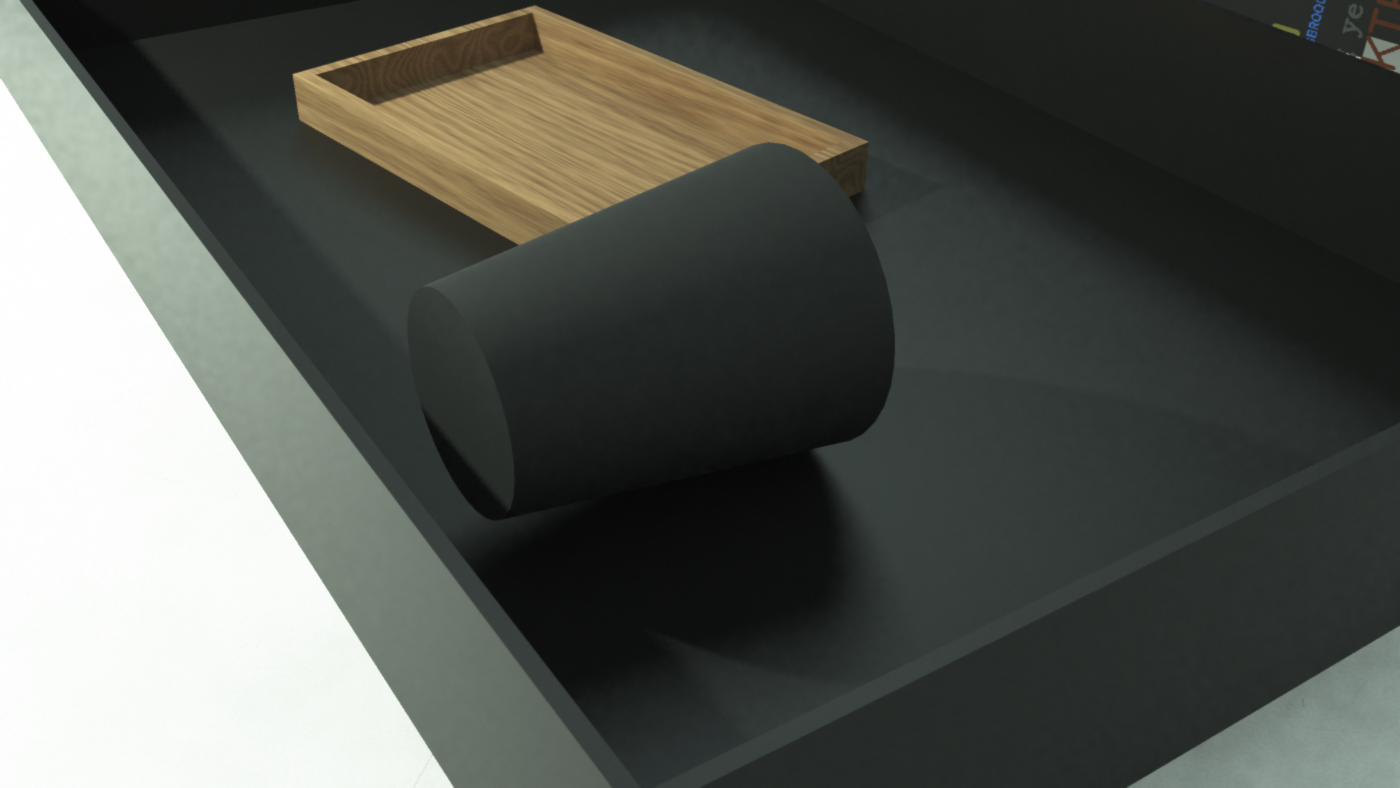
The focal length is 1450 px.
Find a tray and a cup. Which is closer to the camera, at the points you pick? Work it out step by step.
Tray: pixel (547, 120), depth: about 63.9 cm
Cup: pixel (658, 339), depth: about 36.6 cm
Depths: 36.6 < 63.9
Answer: cup
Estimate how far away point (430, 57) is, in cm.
66.8
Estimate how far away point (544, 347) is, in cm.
35.7
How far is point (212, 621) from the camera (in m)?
0.381
